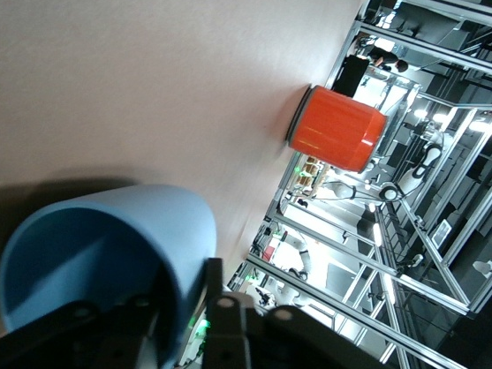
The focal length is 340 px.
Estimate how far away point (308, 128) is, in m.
0.88
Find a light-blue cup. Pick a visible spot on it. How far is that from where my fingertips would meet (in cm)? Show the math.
Where the fingertips would meet: at (190, 290), depth: about 16.4 cm
Light-blue cup: at (98, 247), depth: about 18.3 cm
Ahead = object depth - fingertip depth = 18.3 - 16.4 = 1.9 cm
Right of the fingertips: about -5.1 cm
Down from the fingertips: about -1.6 cm
Distance = sqrt(ahead^2 + right^2 + down^2) = sqrt(1.9^2 + (-5.1)^2 + (-1.6)^2) = 5.7 cm
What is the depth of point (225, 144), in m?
0.37
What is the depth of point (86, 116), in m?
0.14
